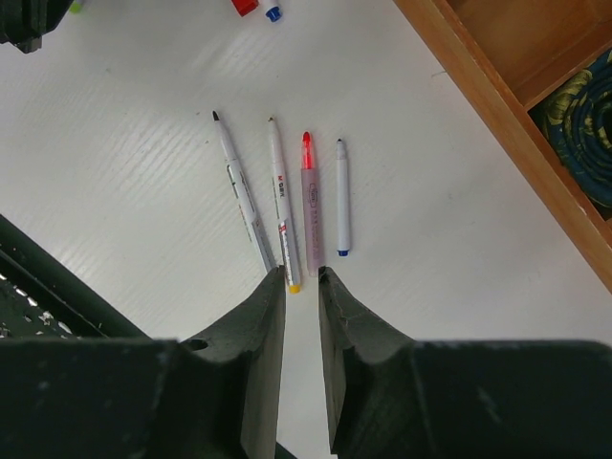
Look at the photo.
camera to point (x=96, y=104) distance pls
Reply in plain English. Depth: 10.5 inches.
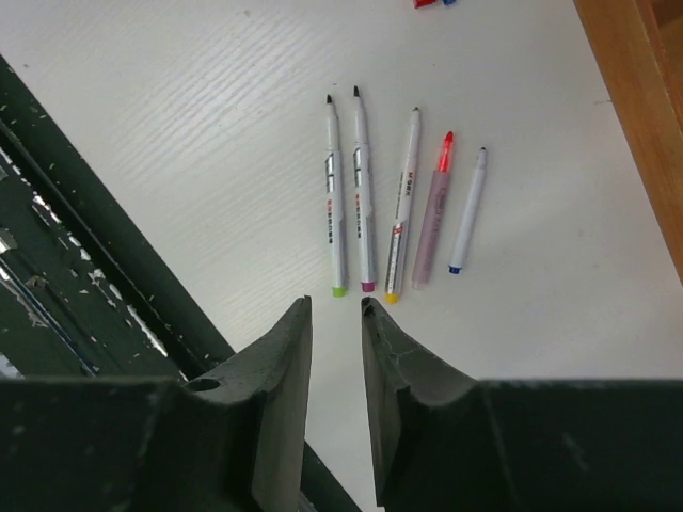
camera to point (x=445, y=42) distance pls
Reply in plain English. Depth: 10.0 inches.
